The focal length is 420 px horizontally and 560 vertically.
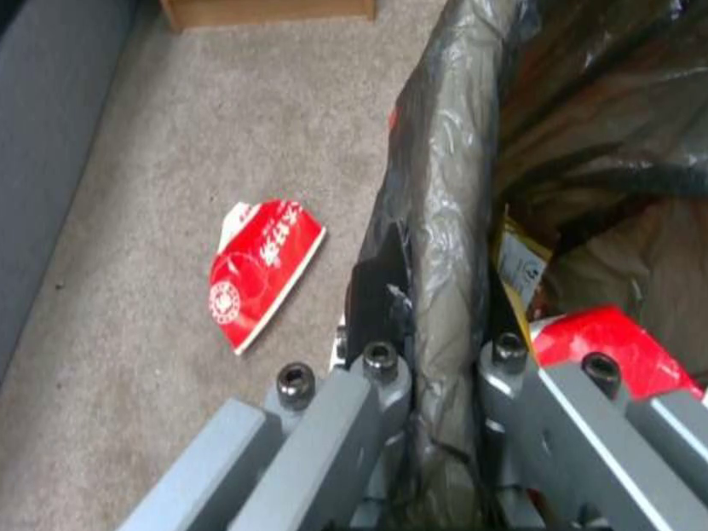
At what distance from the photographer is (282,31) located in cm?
78.2

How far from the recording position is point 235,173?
2.155ft

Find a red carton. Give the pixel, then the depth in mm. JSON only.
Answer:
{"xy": [264, 271], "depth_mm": 533}

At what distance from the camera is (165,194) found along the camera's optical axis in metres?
0.66

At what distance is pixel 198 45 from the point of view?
2.617ft

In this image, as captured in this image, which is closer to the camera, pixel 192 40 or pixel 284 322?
pixel 284 322

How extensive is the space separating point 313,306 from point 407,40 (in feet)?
1.34

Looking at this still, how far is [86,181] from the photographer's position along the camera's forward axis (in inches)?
27.20

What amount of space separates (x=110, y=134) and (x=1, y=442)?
1.297 feet

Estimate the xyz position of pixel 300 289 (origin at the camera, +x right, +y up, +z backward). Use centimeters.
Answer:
(-7.1, -2.4, -55.9)

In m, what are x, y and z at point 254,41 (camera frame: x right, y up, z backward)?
(-0.188, 0.317, -0.781)

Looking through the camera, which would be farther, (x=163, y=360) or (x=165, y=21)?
(x=165, y=21)

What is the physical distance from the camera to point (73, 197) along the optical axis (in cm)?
67.9

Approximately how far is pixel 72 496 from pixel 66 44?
500 millimetres

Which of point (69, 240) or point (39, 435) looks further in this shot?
point (69, 240)

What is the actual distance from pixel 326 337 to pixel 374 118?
0.29 m

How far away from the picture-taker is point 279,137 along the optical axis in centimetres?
67.5

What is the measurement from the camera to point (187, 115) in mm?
723
